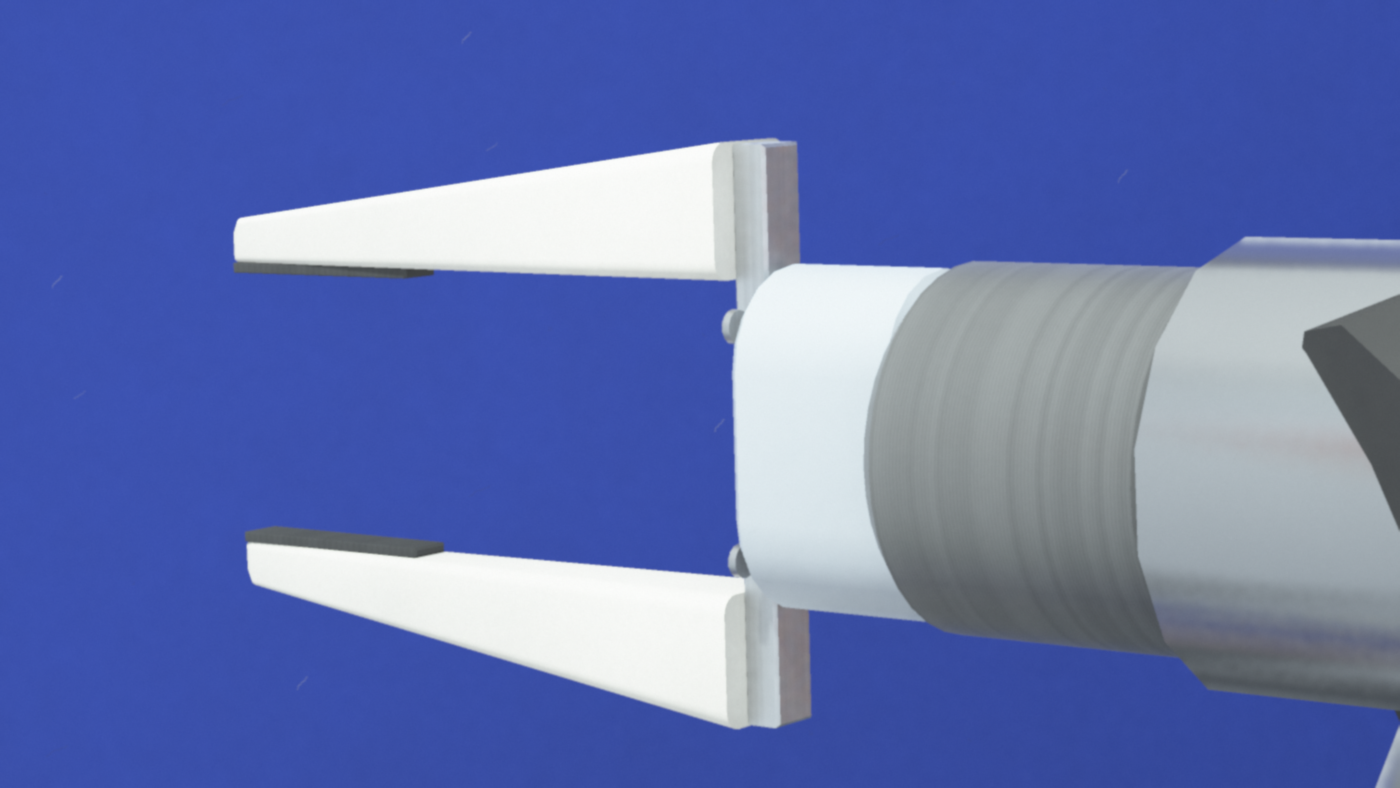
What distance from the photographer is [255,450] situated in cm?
158.1

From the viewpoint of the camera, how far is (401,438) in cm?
158.2

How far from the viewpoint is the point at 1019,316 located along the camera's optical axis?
475 millimetres

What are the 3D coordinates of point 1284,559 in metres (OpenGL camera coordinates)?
(0.072, -0.020, -0.439)

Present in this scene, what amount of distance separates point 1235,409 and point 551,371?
115.3cm

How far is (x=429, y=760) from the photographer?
154.7cm

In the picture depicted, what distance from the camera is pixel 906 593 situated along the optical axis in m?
0.49

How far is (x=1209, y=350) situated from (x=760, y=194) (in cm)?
8.9

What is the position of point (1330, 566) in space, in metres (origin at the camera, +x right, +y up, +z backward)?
(0.077, -0.021, -0.435)

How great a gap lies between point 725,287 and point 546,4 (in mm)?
158

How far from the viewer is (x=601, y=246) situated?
20.84 inches

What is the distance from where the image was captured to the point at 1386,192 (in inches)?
63.21

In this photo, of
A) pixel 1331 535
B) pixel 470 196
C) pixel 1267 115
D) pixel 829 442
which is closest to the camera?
pixel 1331 535

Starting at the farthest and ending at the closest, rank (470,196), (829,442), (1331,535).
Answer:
1. (470,196)
2. (829,442)
3. (1331,535)

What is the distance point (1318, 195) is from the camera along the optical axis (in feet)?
5.27

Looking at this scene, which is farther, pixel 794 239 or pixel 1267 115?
pixel 1267 115

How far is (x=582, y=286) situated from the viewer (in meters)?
1.60

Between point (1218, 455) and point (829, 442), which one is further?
point (829, 442)

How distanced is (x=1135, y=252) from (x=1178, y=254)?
1.9 centimetres

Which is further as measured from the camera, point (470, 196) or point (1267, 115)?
point (1267, 115)

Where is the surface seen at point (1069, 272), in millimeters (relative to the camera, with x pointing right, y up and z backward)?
(50, 16, -482)

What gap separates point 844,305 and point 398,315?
1.11m

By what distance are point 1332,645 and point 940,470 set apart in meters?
0.06
